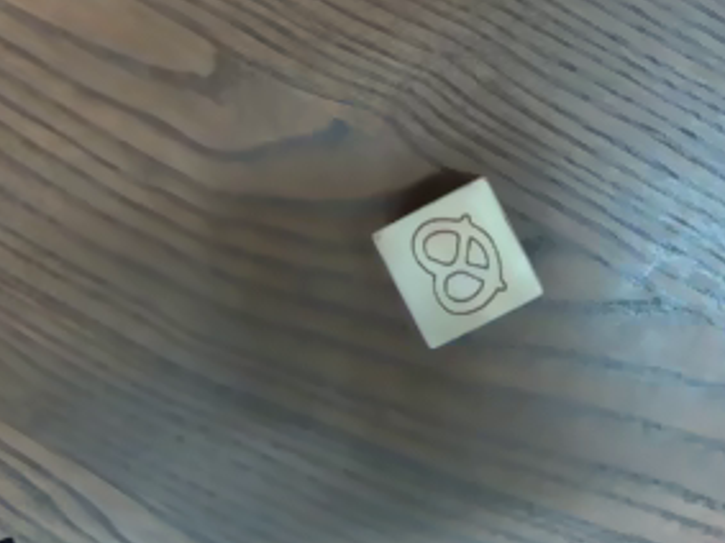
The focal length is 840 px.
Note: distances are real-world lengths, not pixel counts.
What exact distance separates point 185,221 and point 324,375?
56 mm

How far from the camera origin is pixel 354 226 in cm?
22.3

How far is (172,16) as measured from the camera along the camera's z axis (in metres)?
0.223

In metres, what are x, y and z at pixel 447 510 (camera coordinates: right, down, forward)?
(0.023, 0.066, 0.227)

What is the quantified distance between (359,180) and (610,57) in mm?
72

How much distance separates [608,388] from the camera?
0.716ft

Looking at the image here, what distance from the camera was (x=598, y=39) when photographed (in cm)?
21.0

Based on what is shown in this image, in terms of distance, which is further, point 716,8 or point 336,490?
point 336,490

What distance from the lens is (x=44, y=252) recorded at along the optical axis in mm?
235

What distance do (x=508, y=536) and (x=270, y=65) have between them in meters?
0.142

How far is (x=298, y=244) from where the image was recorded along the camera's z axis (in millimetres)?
225

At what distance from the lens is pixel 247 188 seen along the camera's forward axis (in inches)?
8.87

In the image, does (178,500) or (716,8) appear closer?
(716,8)

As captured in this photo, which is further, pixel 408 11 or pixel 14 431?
pixel 14 431

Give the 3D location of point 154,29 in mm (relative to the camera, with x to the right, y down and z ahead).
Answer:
(-55, -64, 224)

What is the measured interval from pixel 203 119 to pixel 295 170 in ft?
0.093

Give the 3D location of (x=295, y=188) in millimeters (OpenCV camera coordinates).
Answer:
(-17, -22, 224)

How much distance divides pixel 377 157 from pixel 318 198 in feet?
0.063

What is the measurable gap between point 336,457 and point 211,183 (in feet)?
0.270

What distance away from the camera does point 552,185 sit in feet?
0.705

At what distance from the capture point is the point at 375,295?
0.224 metres
